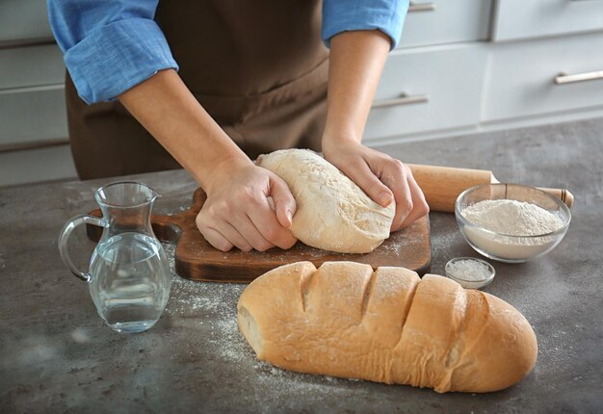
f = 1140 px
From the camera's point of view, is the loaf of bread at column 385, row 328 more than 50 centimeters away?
Yes.

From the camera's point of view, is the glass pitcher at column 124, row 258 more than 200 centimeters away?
No.

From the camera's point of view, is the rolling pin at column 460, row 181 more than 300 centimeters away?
No.

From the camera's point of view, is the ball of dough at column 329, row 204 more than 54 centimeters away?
Yes.

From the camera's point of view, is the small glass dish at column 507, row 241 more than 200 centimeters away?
No.

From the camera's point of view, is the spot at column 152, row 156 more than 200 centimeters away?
No.

